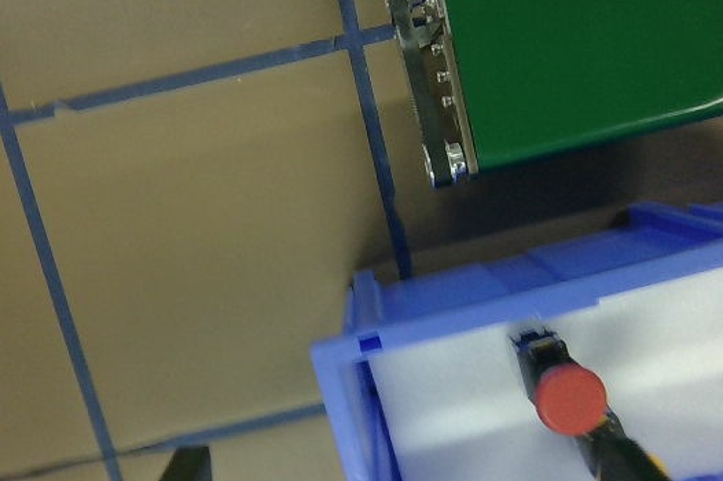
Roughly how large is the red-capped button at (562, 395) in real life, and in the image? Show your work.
Real size ≈ 3.8 cm
Endpoints: (538, 383), (602, 415)
Apparent size = √((602 - 538)² + (415 - 383)²) = 72 px
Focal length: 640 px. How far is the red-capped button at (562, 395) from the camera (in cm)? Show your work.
Distance = focal length × real size / apparent size = 640 × 3.8 / 72 = 33.8 cm
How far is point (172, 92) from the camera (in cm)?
41.8
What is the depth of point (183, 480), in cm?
12.7
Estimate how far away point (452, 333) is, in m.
0.30
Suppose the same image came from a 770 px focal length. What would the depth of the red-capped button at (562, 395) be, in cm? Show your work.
Distance = focal length × real size / apparent size = 770 × 3.8 / 72 = 40.6 cm
